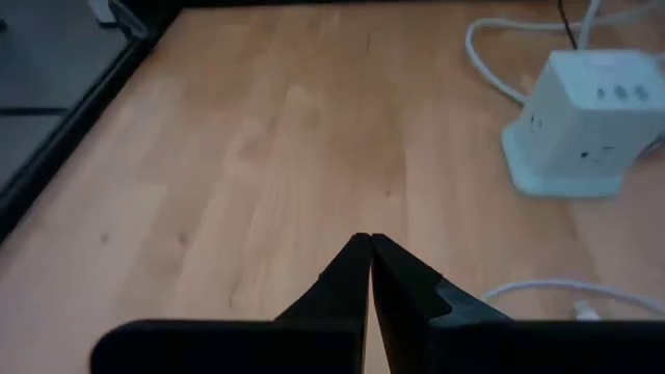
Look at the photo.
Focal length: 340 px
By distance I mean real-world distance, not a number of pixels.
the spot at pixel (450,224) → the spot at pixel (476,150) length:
8.9 cm
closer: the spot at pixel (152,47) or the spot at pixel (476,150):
the spot at pixel (476,150)
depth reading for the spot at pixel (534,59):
39.3 cm
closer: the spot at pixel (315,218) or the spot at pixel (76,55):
the spot at pixel (315,218)
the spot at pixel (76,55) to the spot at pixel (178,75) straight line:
236.4 cm
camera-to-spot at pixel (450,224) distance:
27.1 cm
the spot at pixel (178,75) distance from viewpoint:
42.6 cm
